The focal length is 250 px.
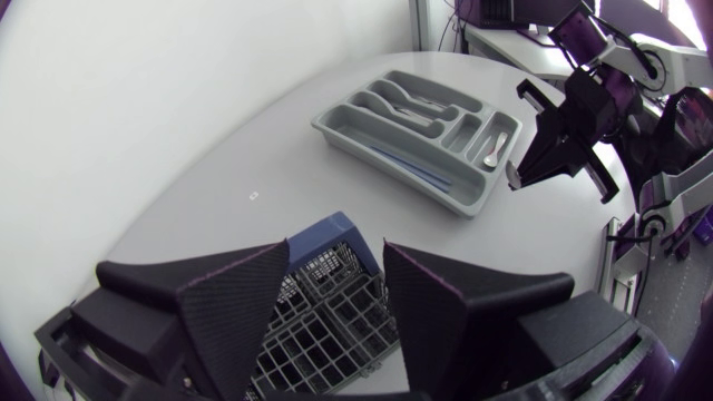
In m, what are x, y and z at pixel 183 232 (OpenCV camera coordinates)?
(-0.346, 0.108, 0.450)

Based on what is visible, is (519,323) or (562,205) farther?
(562,205)

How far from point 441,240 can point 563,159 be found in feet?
0.695

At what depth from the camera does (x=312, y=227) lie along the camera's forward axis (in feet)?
0.496

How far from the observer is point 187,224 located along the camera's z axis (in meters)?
0.463

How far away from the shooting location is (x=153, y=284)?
0.038 meters

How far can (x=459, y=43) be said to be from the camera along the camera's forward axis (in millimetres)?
1233

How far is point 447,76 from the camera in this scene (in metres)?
0.658

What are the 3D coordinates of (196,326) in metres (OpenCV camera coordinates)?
(-0.034, 0.033, 0.043)

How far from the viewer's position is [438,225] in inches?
14.27

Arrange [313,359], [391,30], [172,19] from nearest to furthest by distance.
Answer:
[313,359], [172,19], [391,30]

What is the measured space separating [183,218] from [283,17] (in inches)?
24.24

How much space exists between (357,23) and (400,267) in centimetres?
98.9

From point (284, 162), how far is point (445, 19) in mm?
1359

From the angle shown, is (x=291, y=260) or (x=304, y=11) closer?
(x=291, y=260)

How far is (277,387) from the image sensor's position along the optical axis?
0.157 m

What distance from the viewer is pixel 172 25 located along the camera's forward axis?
1.324 feet

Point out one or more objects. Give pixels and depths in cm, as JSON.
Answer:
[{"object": "basket", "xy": [333, 318], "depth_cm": 19.4}]
